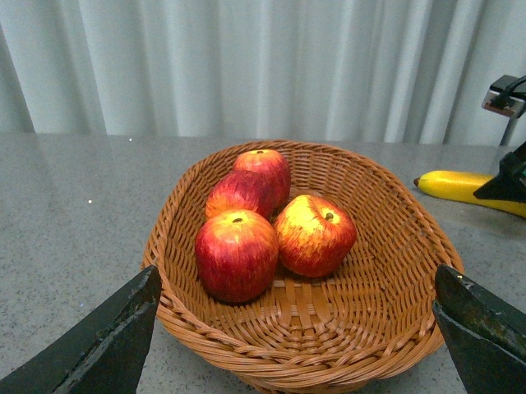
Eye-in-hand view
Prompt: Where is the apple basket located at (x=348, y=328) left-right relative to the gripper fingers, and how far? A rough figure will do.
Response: 5 centimeters right, more or less.

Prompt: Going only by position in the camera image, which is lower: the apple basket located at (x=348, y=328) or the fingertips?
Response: In the camera image, the apple basket located at (x=348, y=328) appears lower than the fingertips.

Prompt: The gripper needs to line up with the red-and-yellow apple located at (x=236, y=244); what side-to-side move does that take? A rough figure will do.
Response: About 3 centimeters left, I think.

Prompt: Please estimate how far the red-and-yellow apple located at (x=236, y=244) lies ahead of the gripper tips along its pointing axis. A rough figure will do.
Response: 11 centimeters more.

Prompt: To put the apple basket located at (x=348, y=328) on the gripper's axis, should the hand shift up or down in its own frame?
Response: Move the gripper down.

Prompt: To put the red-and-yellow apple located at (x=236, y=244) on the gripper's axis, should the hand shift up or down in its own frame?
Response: Move the gripper down.

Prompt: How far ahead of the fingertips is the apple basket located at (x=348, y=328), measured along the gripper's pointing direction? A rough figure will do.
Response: Around 9 centimeters to go.

